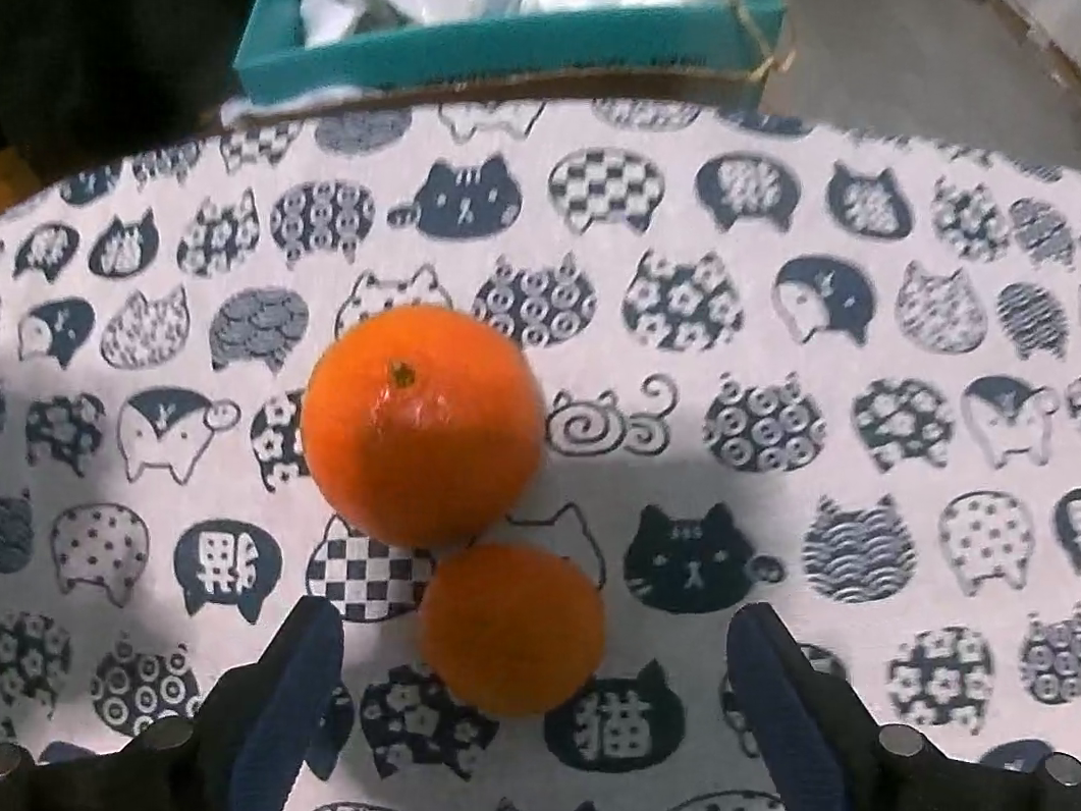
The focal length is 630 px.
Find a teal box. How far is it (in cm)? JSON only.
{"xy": [660, 41], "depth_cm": 31.5}
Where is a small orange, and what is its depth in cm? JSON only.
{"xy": [423, 413], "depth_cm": 14.4}
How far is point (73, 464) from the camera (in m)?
0.189
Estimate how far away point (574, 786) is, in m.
0.156
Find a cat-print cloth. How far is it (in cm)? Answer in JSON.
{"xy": [910, 394], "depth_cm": 19.1}
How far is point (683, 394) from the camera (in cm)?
19.7
